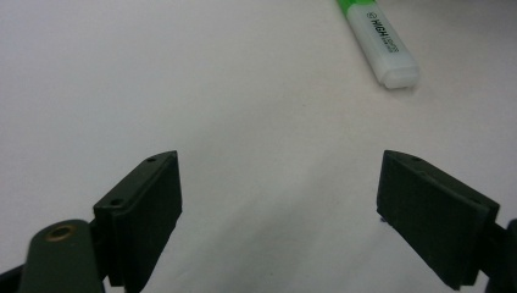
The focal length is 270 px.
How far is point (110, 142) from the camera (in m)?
0.16
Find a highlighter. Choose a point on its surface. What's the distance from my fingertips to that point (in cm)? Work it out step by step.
Where the fingertips would meet: pixel (281, 164), depth ≈ 11.4 cm
Highlighter: pixel (379, 39), depth ≈ 18.8 cm
Ahead = object depth - fingertip depth = 18.8 - 11.4 = 7.4 cm
Right of the fingertips ≈ 7.7 cm
Down from the fingertips ≈ -8.4 cm
Distance = sqrt(ahead^2 + right^2 + down^2) = sqrt(7.4^2 + 7.7^2 + (-8.4)^2) = 13.6 cm
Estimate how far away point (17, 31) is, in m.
0.23
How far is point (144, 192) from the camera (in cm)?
7.1
